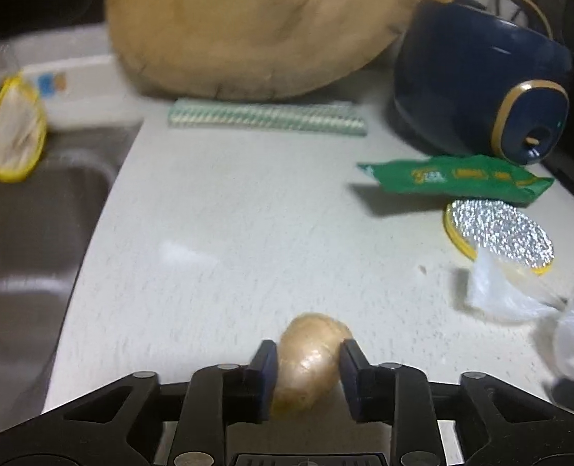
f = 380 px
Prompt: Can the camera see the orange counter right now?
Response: no

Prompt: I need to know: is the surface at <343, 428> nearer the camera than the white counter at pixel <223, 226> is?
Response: yes

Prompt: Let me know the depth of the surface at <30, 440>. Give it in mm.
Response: 56 mm

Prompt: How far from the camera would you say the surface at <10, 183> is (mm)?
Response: 384 mm

